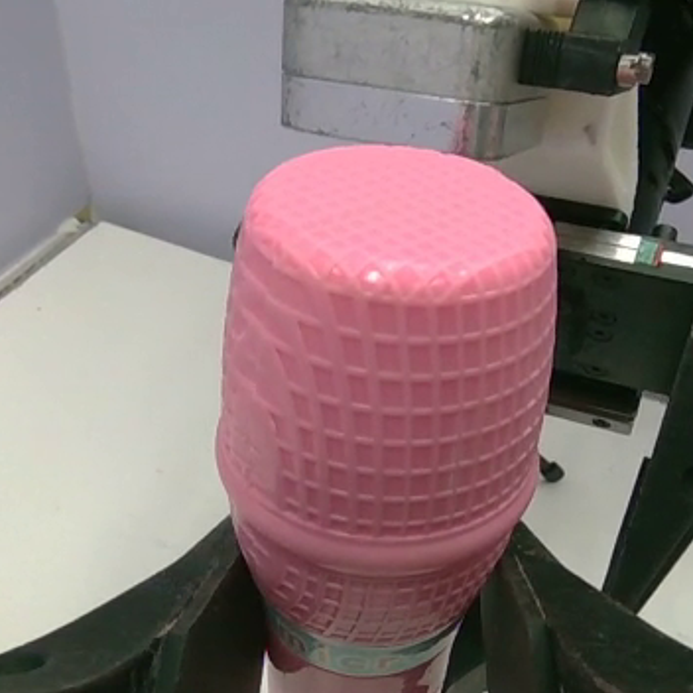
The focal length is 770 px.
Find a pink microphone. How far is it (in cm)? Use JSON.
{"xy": [384, 388], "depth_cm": 8.4}
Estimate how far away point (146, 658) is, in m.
0.078
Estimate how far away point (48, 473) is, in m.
0.589
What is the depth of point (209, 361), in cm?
69.9
